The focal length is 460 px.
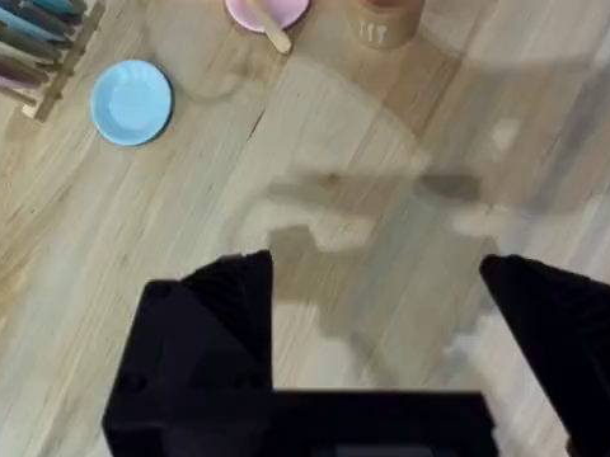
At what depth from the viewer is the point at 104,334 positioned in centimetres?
42.1

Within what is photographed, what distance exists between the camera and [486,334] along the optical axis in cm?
39.0

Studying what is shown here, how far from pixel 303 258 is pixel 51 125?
0.28 m

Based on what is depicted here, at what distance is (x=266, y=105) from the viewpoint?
1.359 feet

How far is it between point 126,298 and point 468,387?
309mm

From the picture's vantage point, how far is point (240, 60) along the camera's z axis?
16.47 inches

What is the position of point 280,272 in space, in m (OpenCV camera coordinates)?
(-0.022, 0.039, 0.407)

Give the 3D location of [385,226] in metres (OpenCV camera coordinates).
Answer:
(0.068, -0.002, 0.401)

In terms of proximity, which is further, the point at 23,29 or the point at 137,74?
the point at 137,74

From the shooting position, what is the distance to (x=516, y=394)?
38.6 centimetres

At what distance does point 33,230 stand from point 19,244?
0.02 metres

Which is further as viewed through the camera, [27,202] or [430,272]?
[27,202]

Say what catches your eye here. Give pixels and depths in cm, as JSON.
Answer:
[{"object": "plate rack", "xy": [62, 81], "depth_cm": 43.1}]

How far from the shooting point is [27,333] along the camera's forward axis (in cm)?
42.9

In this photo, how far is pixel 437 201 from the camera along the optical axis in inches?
15.64

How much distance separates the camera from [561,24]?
1.291 feet

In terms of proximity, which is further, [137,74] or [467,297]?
[137,74]

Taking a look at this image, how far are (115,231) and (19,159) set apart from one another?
124 mm
